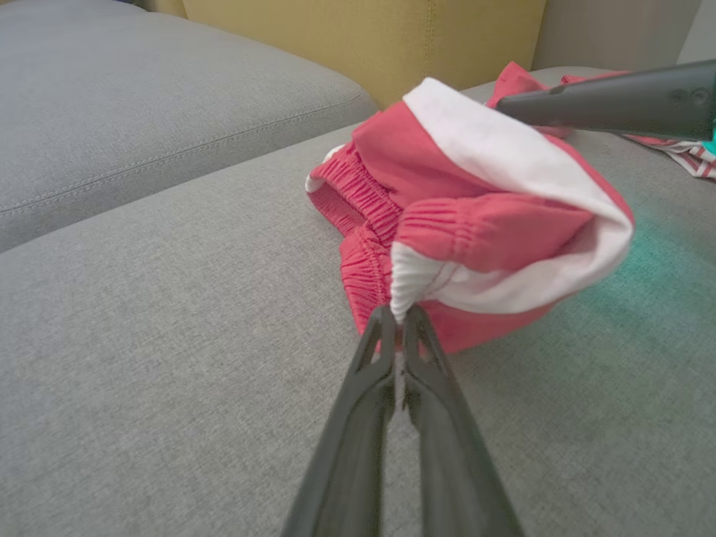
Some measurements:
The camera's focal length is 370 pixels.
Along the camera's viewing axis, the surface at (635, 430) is 0.129 m out.
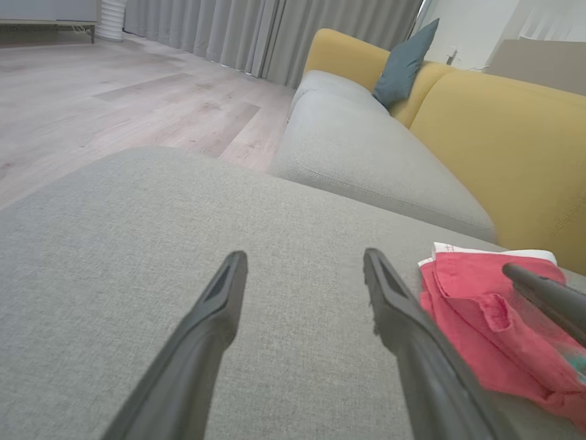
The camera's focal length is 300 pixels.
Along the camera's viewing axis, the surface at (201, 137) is 1.497 m out.
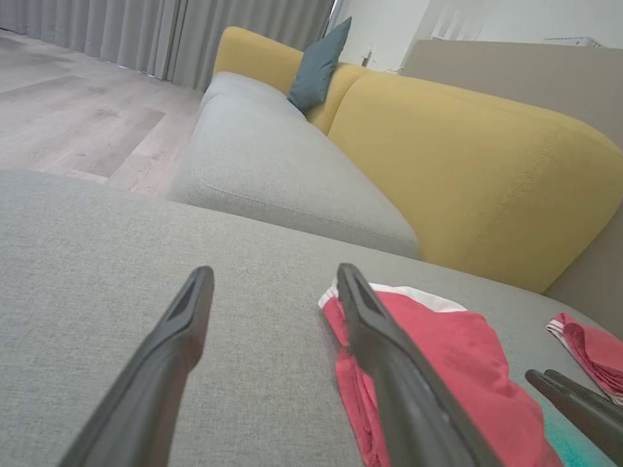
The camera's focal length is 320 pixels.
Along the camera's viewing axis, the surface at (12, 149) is 0.999 m out.
